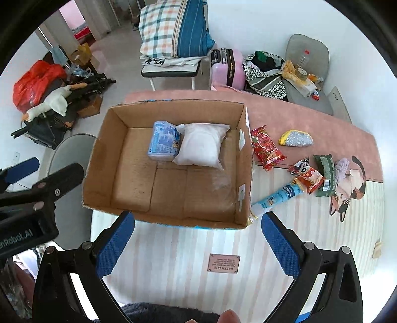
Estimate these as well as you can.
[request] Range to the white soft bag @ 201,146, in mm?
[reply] 313 millimeters
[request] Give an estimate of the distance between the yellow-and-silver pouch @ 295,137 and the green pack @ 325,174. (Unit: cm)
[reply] 13.1 centimeters
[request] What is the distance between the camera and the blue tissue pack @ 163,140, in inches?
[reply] 13.6 inches
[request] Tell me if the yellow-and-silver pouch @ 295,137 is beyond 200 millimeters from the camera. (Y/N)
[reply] Y
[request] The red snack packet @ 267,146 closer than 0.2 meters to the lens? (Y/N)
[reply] N
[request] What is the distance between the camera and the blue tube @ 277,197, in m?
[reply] 0.312 meters
